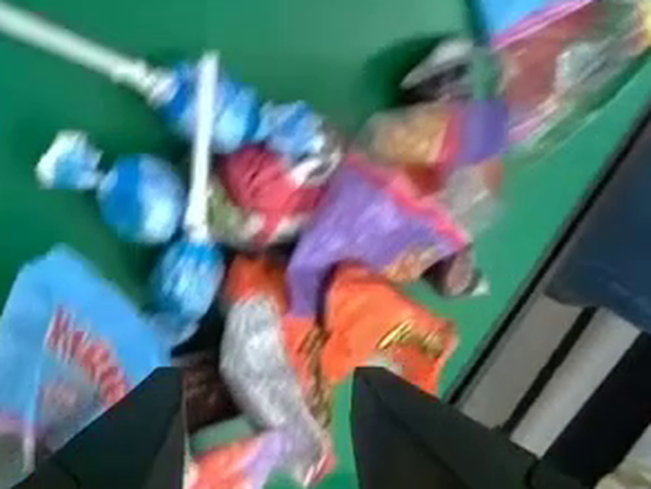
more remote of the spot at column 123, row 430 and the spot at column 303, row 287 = spot at column 303, row 287
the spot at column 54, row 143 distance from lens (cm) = 15.2
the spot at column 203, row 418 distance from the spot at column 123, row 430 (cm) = 13.6
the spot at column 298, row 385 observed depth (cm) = 19.5
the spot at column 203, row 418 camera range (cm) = 20.9
